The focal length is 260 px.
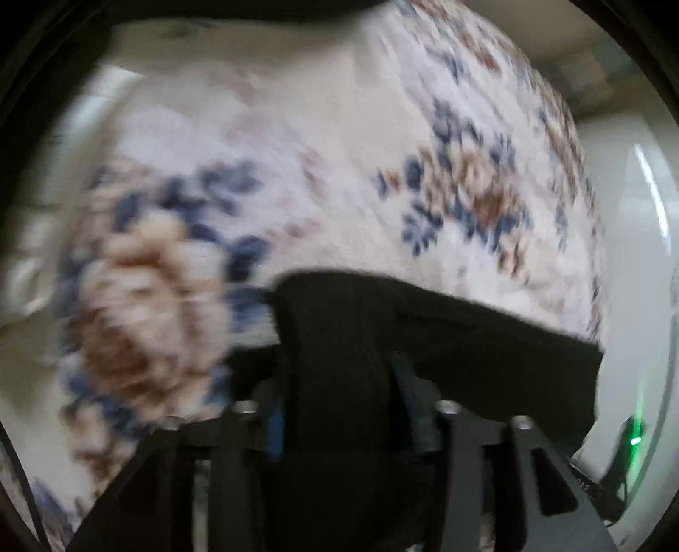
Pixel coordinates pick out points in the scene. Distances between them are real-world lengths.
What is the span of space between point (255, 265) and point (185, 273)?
0.132ft

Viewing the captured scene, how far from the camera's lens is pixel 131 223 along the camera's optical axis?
110 mm

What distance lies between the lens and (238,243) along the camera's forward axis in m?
0.137

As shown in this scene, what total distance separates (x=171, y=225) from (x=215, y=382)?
0.299 feet

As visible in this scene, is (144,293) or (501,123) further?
(501,123)

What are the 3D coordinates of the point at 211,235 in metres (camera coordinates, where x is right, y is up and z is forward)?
(-0.072, 0.028, 0.131)

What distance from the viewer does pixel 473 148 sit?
0.232 meters

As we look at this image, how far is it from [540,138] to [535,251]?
0.879 ft

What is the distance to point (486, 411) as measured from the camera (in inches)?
6.97

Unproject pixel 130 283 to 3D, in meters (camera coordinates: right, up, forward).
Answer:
(-0.113, 0.001, 0.108)

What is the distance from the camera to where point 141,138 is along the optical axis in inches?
4.37

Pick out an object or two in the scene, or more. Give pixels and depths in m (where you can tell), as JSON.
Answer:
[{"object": "flowered sheet", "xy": [297, 170], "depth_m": 0.152}, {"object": "white glossy panel", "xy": [628, 254]}, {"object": "small green light", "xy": [634, 440]}, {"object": "black pants", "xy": [445, 330]}]

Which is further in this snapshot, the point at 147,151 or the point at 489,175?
the point at 489,175

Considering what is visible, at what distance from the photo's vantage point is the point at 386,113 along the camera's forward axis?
0.187m

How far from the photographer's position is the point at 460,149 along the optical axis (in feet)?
0.726

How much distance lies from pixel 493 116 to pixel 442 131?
0.503 feet

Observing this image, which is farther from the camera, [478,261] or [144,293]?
[478,261]

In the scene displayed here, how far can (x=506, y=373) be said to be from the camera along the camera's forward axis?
19.0 centimetres
